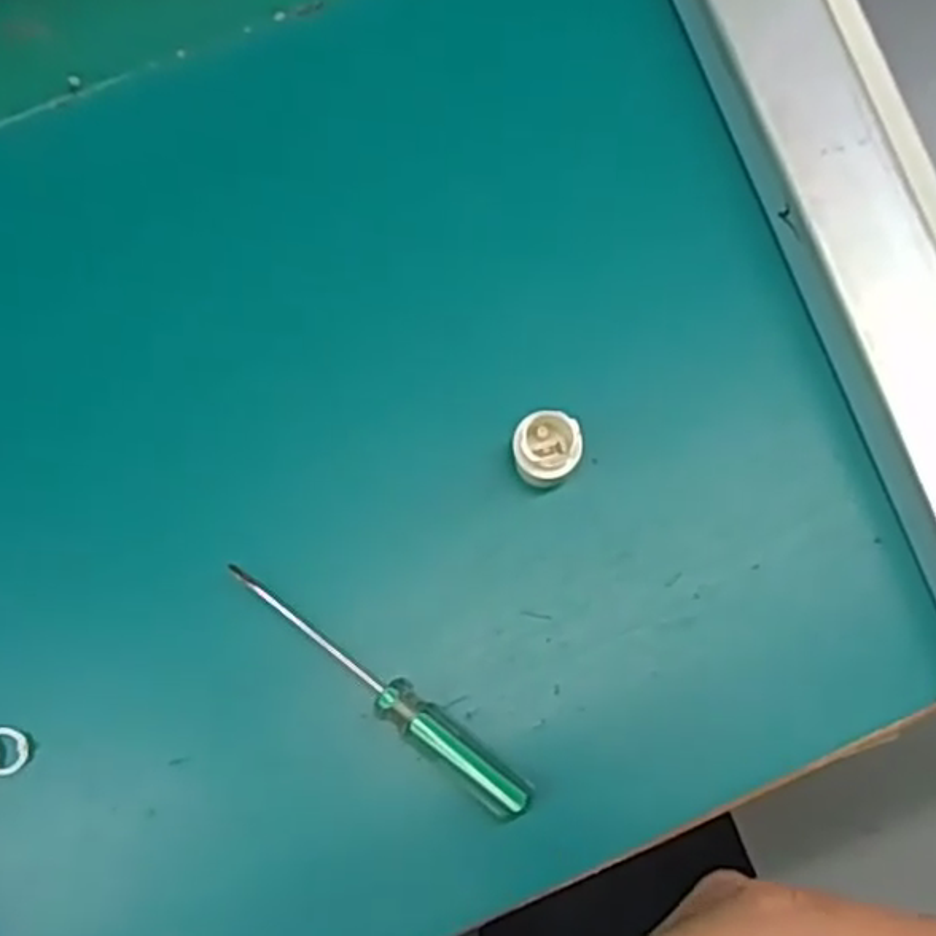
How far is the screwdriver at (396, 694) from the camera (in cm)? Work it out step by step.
Edge pixels: (232, 564), (526, 813)
Physical size across the view ≈ 12.1 cm
Size in the image = sqrt((526 - 232)^2 + (813 - 564)^2) = 385 px
Focal length ≈ 1040 px
Distance = focal length * physical size / size in the image = 1040 * 12.1 / 385 = 32.7 cm
